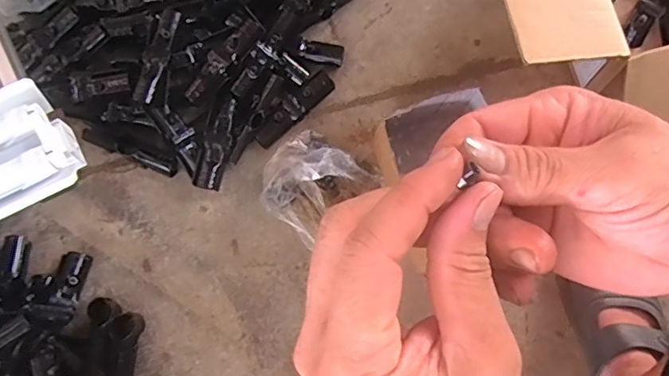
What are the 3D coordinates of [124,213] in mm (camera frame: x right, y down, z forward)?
(-282, 34, 727)

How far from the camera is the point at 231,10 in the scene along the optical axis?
0.746 m

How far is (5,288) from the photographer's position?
0.672 meters

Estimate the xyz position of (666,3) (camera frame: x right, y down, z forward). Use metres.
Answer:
(0.448, -0.249, 0.729)

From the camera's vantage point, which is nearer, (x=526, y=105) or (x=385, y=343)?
(x=385, y=343)

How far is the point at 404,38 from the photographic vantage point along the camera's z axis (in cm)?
79.6

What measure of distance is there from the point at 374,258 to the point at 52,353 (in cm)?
60.5

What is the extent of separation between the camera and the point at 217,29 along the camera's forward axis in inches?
29.44

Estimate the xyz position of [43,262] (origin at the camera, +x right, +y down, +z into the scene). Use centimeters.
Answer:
(-37.8, 9.7, 70.1)

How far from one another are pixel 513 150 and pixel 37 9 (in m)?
0.776

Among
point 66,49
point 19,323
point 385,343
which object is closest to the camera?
point 385,343

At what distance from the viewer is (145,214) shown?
72.4 cm

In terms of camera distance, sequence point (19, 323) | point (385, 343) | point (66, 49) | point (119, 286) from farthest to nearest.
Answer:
1. point (66, 49)
2. point (119, 286)
3. point (19, 323)
4. point (385, 343)

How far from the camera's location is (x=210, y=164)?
70.1cm

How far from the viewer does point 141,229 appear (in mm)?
717

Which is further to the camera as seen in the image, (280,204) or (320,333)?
(280,204)

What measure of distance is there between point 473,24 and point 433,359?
69.5cm

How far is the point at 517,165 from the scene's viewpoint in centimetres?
21.4

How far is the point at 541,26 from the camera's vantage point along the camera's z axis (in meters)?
0.616

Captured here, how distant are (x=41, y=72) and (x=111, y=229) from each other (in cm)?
25.5

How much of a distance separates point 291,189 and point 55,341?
1.122ft

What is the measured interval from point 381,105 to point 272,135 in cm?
15.9

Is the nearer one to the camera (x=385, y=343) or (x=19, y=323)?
(x=385, y=343)
